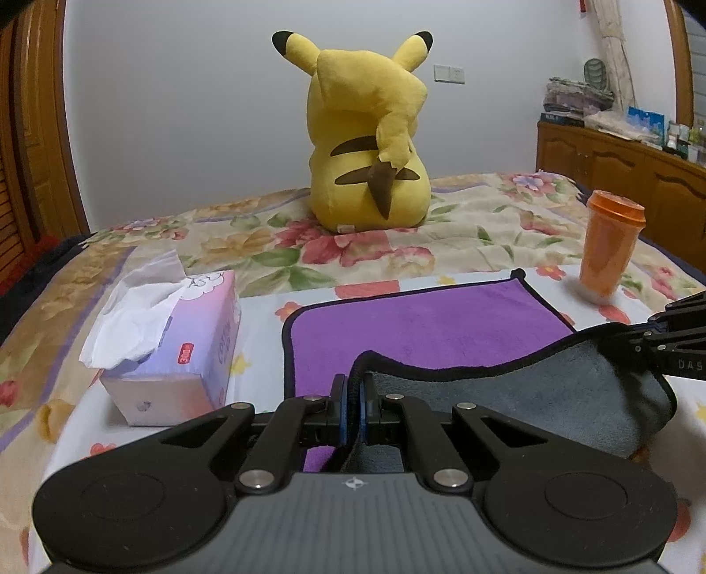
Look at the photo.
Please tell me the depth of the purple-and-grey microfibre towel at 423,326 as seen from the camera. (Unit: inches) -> Maybe 12.4 in.
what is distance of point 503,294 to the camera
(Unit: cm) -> Approximately 36.0 cm.
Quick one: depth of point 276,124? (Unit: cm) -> 131.5 cm, roughly.
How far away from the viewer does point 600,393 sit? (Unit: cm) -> Close to 19.2 cm.
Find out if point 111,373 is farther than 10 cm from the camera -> Yes.
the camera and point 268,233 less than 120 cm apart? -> Yes.
